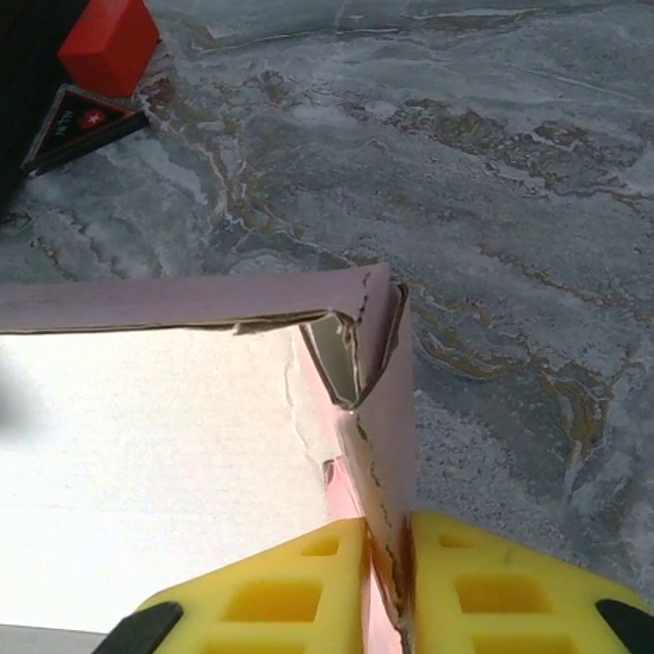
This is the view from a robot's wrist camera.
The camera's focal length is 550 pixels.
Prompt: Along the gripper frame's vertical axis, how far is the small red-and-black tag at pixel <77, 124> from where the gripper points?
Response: 0.050 metres up

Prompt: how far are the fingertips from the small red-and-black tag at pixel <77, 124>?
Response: 0.311 metres

